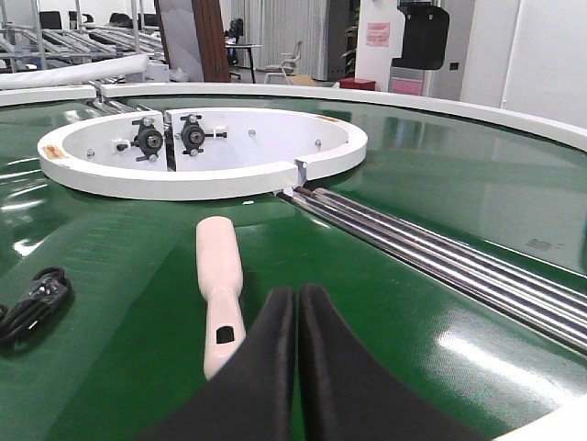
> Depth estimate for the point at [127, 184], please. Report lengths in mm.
around 659 mm
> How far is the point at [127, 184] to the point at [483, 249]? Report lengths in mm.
around 493 mm
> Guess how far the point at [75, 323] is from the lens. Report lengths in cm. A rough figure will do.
around 40 cm
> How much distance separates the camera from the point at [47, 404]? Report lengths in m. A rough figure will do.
around 0.32 m
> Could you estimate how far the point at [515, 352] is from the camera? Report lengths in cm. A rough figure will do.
around 38 cm
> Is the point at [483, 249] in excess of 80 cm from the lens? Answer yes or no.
no
